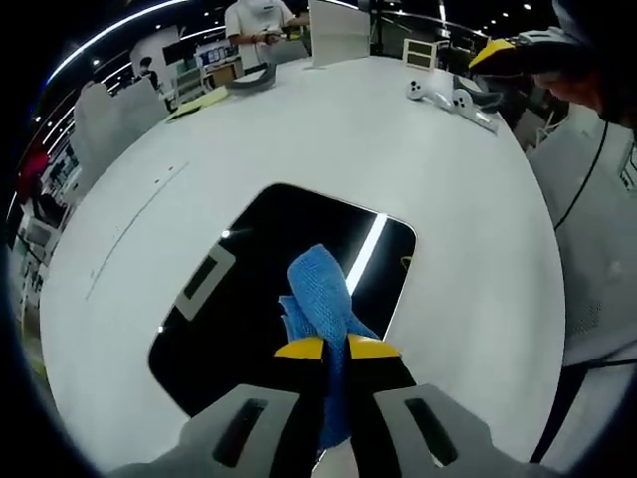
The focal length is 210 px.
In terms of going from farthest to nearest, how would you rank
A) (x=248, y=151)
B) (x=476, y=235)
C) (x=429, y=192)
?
1. (x=248, y=151)
2. (x=429, y=192)
3. (x=476, y=235)

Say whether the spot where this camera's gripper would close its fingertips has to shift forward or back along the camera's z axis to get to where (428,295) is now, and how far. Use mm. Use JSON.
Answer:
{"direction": "forward", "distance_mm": 19}

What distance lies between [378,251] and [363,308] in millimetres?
47

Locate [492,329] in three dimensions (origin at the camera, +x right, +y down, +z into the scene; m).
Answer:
(0.130, 0.068, 0.122)

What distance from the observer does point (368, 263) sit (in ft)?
0.512

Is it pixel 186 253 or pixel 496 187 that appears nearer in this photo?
pixel 186 253

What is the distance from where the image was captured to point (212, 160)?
0.263 m

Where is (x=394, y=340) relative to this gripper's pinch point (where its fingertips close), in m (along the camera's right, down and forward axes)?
(0.046, 0.014, 0.004)

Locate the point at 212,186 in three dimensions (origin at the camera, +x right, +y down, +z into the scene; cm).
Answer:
(-14.7, -7.2, 22.7)

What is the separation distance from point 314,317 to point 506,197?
0.902 ft

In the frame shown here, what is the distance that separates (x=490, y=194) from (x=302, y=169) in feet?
0.770

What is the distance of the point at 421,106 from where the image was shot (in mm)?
361

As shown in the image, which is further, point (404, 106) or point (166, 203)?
point (404, 106)

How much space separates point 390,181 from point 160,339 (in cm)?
27.0

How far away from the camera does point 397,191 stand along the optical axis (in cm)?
20.4

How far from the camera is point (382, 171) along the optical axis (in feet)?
0.731

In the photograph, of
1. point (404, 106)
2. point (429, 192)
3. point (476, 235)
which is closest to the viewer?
point (476, 235)

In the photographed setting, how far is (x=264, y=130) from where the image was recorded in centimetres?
30.0

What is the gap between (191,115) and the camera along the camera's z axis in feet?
1.505

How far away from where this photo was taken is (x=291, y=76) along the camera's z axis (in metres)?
0.583

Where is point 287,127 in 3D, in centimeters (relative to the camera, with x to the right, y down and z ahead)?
(-7.0, -18.7, 29.8)

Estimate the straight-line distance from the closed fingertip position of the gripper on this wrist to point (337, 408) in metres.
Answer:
0.054

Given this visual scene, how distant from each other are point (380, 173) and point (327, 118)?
17.5cm

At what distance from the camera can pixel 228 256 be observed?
0.164m

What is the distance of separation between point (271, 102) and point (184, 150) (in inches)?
8.96

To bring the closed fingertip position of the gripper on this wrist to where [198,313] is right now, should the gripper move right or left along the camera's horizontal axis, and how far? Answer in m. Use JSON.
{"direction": "left", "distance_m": 0.101}

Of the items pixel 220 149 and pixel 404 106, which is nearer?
pixel 220 149
